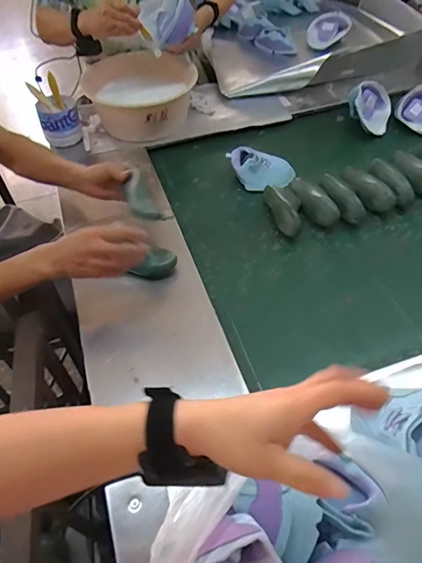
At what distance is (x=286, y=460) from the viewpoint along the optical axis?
0.29 metres

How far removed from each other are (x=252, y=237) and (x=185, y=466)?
68.4 centimetres

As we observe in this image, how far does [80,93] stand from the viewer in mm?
1362

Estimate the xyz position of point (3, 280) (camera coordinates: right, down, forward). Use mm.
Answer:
(-322, -2, 656)

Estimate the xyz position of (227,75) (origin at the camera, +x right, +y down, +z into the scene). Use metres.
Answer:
(0.050, -0.638, 1.309)

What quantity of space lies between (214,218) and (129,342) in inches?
15.12

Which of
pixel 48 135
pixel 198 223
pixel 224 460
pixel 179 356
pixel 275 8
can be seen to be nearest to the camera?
pixel 224 460

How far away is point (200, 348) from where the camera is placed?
75.4 centimetres

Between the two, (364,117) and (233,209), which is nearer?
(233,209)

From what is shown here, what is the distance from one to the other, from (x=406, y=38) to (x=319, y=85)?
28.9 cm

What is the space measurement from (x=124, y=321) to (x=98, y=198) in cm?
29.5

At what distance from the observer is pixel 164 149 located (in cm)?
118.5

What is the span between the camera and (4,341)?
96.6 centimetres

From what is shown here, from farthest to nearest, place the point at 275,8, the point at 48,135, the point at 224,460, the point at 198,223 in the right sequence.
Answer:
the point at 275,8 → the point at 48,135 → the point at 198,223 → the point at 224,460

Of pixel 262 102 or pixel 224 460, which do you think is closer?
pixel 224 460

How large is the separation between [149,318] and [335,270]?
1.330ft

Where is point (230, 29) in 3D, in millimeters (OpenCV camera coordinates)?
(71, -939, 1574)

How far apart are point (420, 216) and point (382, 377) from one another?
0.47 meters

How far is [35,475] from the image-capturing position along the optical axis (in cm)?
29.0

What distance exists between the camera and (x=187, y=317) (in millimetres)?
782

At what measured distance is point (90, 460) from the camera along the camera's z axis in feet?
0.98

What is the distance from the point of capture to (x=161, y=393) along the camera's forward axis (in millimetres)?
326

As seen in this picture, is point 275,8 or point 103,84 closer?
point 103,84
